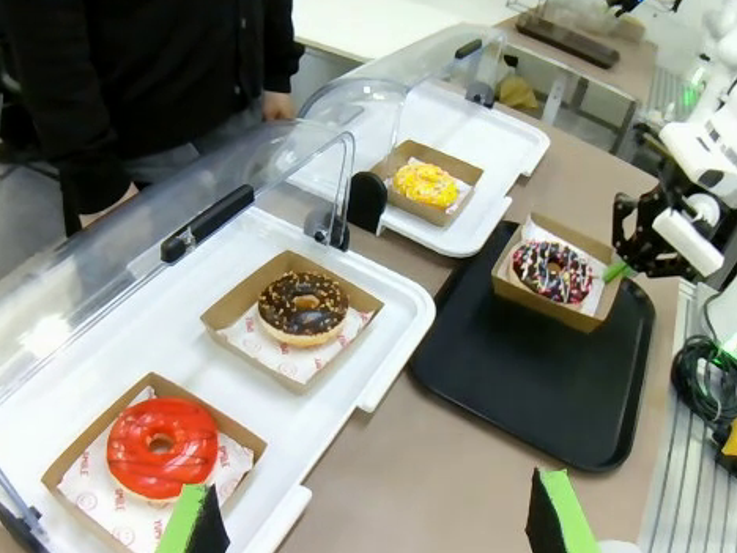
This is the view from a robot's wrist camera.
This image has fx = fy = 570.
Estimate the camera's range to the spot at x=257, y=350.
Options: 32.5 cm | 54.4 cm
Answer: 54.4 cm
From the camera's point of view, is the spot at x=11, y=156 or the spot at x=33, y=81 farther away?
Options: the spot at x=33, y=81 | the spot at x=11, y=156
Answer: the spot at x=11, y=156
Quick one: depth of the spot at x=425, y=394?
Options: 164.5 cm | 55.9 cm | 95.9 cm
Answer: 55.9 cm
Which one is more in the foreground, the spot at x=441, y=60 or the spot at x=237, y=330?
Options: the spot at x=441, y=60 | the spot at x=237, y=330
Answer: the spot at x=237, y=330
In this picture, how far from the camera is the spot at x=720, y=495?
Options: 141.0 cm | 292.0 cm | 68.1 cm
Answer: 68.1 cm
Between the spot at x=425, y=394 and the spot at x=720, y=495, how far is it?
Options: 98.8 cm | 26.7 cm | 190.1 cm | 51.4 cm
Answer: 51.4 cm
